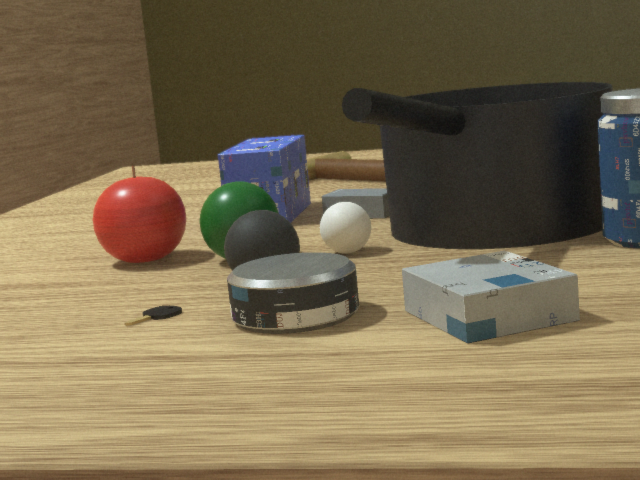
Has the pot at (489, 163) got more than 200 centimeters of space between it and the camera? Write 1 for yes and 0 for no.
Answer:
0
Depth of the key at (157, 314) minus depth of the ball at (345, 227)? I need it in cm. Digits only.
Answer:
-12.9
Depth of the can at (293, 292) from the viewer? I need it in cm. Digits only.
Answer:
67.4
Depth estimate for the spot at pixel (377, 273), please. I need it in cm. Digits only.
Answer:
82.1
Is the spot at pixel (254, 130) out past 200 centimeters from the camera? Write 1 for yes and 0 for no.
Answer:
1
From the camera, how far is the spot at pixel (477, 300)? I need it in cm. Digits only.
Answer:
62.4
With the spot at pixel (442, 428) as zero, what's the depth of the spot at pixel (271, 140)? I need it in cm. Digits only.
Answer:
62.3
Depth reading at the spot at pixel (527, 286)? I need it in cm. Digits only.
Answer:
63.4
